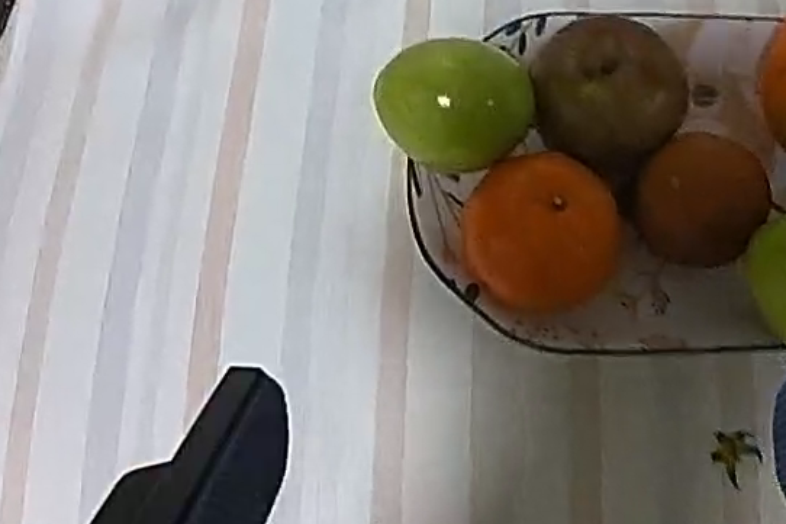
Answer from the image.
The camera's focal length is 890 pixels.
Which side of the green fruit at x=450, y=97 is the inner side, facing the brown round fruit at x=701, y=202, in the image, left or right?
=> right
After a quarter turn to the left, which edge would the brown round fruit at x=701, y=202 be closer to, the bottom or top?
=> top
